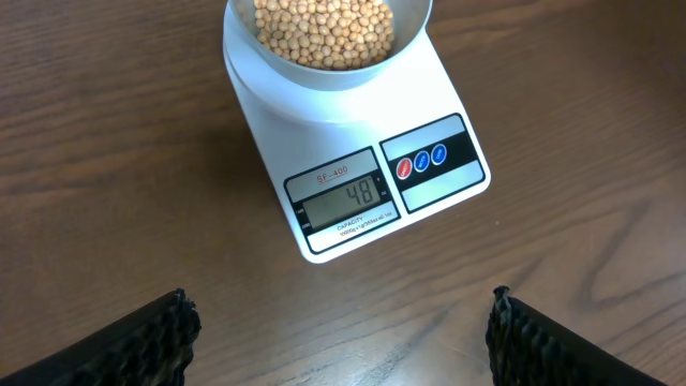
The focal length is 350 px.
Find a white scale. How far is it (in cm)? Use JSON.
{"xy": [370, 149], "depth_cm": 24.8}
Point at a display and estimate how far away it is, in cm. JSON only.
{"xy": [351, 197], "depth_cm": 24.2}
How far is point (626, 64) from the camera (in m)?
0.314
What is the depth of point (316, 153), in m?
0.240
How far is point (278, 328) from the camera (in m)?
0.236
